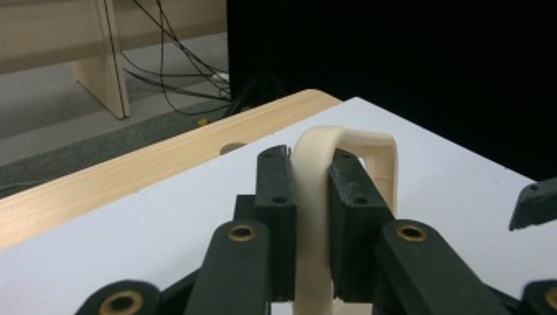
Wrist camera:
**Question:** Between the spot at [117, 20] and the spot at [221, 15], what's the distance, in centimeters?
**Answer:** 52 centimeters.

**Question:** Please compare the spot at [221, 15] and the case at pixel [320, 202] and say which is nearer to the camera.
**Answer:** The case at pixel [320, 202].

**Question:** Depth-wise, which is further back, the spot at [140, 195] or the spot at [444, 258]?
**Answer:** The spot at [140, 195].

**Question:** Depth estimate for the spot at [205, 70], please. (Unit: centimeters)
**Answer:** 214 centimeters.

**Question:** In this picture, how far from the camera is the spot at [104, 180], in centimeters?
**Answer:** 42 centimeters.

**Question:** Say the depth of the spot at [280, 291]. (Unit: centimeters)
**Answer:** 8 centimeters.

**Question:** depth of the spot at [117, 20]
(Unit: centimeters)
**Answer:** 147 centimeters.

